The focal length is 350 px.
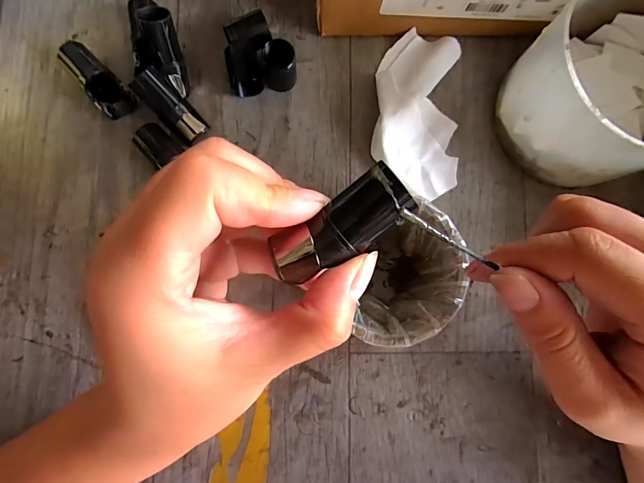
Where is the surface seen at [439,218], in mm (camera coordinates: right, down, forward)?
(68, -14, 205)

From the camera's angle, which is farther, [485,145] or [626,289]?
[485,145]

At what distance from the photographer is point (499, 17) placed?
0.803ft

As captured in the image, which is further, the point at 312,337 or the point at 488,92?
the point at 488,92

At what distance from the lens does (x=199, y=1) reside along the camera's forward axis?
262 millimetres

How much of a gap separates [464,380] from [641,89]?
0.755ft

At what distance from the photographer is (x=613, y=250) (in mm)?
114

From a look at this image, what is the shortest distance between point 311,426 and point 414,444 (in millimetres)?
70

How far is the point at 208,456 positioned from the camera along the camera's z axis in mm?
232

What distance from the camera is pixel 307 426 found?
237 millimetres

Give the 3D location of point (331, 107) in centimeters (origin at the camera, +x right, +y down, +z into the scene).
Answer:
(0.7, -9.8, 25.9)

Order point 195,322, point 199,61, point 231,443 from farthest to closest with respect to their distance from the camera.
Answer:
point 199,61 → point 231,443 → point 195,322

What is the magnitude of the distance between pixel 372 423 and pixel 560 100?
9.02 inches

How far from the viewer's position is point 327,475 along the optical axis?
23.4 centimetres

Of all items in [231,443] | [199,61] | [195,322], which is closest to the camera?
[195,322]

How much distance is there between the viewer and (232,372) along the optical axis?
117mm

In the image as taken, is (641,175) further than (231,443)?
Yes

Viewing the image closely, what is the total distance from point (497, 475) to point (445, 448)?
3.9 cm

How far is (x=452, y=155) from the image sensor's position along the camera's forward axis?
25.8 centimetres

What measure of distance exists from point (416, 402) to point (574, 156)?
187 mm

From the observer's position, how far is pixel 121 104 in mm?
246

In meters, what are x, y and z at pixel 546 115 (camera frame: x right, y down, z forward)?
(0.135, -0.076, 0.213)

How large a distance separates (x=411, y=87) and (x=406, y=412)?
0.744ft
